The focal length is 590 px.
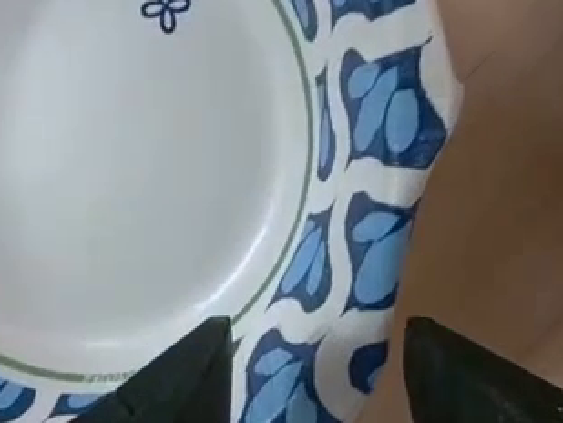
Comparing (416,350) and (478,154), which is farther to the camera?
(478,154)

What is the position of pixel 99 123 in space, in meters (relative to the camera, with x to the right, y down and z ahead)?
(-0.049, -0.023, 0.157)

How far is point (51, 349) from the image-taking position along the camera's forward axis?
0.16 meters

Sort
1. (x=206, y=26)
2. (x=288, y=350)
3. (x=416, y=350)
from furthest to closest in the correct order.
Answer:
(x=206, y=26), (x=288, y=350), (x=416, y=350)

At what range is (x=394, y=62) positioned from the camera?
0.10 meters

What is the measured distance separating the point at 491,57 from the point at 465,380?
85mm

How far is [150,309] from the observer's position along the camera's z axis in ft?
0.52

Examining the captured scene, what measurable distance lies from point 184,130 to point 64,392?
3.09 inches

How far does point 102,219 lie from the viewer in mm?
159

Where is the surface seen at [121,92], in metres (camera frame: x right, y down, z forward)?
(-0.042, -0.031, 0.155)

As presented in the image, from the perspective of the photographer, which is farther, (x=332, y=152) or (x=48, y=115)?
(x=48, y=115)

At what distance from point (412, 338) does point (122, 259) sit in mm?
89

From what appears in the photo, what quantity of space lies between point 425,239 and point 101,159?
0.09 metres

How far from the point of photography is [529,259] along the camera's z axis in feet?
0.46

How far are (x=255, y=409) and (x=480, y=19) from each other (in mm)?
99

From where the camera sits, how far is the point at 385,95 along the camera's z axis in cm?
10.5

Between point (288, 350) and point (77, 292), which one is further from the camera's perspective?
point (77, 292)

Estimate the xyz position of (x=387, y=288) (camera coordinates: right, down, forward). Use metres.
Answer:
(0.019, 0.014, 0.105)

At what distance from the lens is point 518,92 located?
0.14m

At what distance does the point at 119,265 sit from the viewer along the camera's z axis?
0.16m

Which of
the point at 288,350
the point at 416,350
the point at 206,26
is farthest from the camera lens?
the point at 206,26

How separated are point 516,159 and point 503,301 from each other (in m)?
0.03

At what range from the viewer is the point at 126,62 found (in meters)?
0.15
